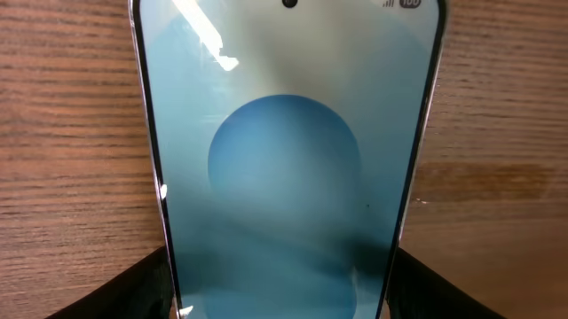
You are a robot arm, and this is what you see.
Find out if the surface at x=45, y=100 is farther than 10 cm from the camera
Nope
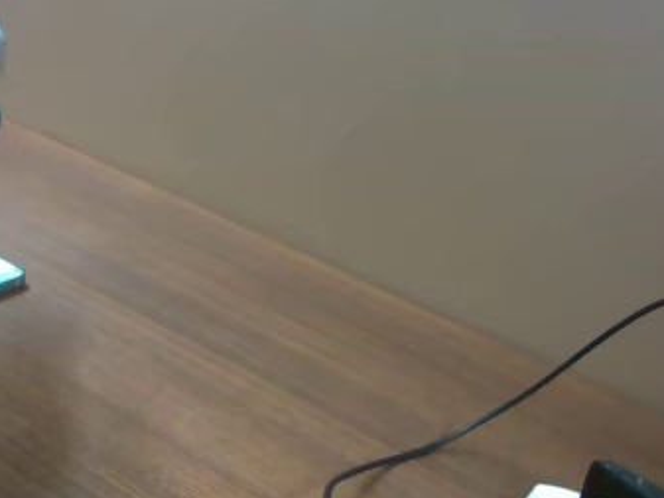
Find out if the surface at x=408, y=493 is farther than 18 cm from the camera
Yep
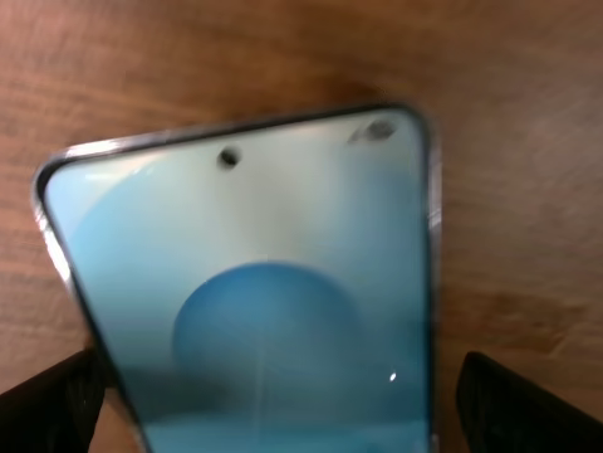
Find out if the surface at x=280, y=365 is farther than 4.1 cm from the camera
Yep
